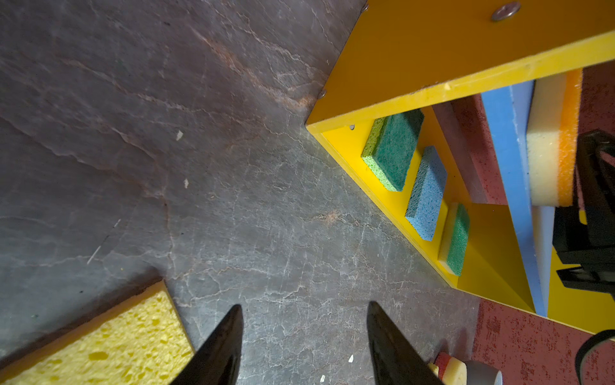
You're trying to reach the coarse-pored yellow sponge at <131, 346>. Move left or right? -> Left.
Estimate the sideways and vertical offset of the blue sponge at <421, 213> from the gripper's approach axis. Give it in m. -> Right by 0.173 meters, then down by 0.081 meters.
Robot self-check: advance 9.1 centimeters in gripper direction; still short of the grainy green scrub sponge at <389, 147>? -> Yes.
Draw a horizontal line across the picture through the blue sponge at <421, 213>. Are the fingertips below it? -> Yes.
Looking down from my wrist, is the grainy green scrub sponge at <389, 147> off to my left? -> No.
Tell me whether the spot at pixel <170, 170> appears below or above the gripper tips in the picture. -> Above.
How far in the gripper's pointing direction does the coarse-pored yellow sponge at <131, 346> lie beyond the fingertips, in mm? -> 9 millimeters.
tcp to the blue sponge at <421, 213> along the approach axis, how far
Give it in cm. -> 20.6 centimeters.
